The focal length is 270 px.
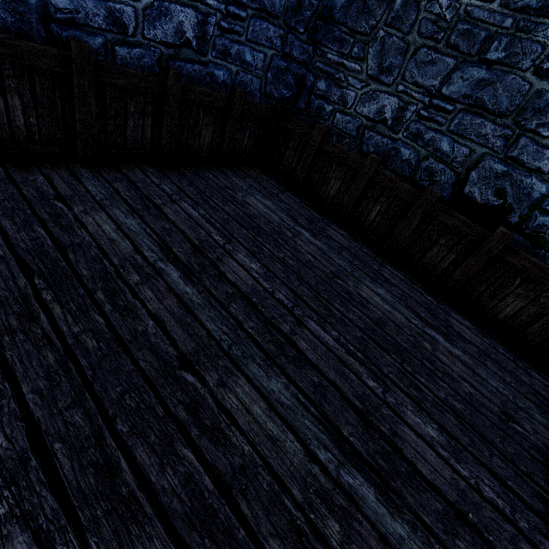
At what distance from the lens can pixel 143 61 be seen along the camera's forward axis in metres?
2.93

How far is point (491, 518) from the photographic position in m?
1.71

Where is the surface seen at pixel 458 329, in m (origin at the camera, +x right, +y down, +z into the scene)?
(2.20, 0.66, 3.29)

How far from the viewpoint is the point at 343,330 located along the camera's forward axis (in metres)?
2.53

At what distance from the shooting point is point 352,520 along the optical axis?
1440mm

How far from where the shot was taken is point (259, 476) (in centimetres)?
144

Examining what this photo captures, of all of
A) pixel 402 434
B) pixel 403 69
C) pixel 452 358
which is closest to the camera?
pixel 402 434

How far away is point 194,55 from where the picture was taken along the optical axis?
324cm

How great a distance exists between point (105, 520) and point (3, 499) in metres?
0.39

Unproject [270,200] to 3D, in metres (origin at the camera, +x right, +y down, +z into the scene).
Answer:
(-0.06, -1.12, 4.16)

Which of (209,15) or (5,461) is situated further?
(209,15)

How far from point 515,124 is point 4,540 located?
510 centimetres

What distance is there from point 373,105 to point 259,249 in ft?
9.54

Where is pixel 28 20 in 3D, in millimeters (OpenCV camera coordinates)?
(-1983, -2052, 2215)

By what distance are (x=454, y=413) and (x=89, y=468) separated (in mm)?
2541

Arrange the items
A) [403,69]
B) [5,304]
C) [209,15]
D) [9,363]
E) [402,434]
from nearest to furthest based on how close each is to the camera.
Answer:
[9,363]
[5,304]
[402,434]
[209,15]
[403,69]

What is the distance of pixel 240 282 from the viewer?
8.26 ft

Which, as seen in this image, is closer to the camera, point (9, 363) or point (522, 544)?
point (9, 363)

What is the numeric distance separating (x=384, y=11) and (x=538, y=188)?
299 centimetres

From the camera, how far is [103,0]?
2436 mm

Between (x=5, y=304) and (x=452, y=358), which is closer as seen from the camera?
(x=5, y=304)

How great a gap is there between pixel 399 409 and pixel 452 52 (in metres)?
4.10

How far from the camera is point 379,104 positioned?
398 cm
